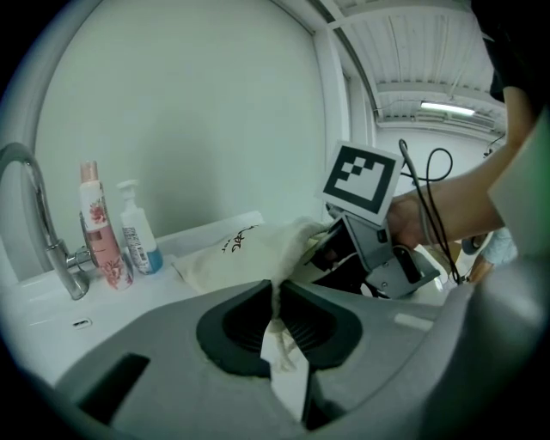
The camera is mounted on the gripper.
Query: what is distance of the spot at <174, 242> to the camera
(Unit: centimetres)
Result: approximately 26.1 centimetres
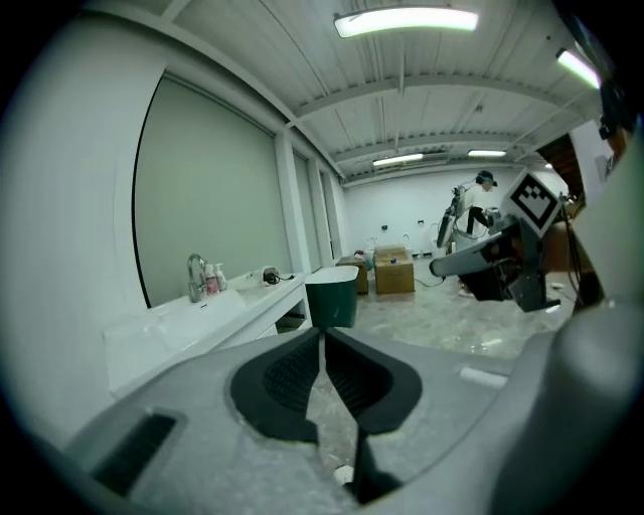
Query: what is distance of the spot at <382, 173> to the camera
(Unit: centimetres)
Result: approximately 392.4 centimetres
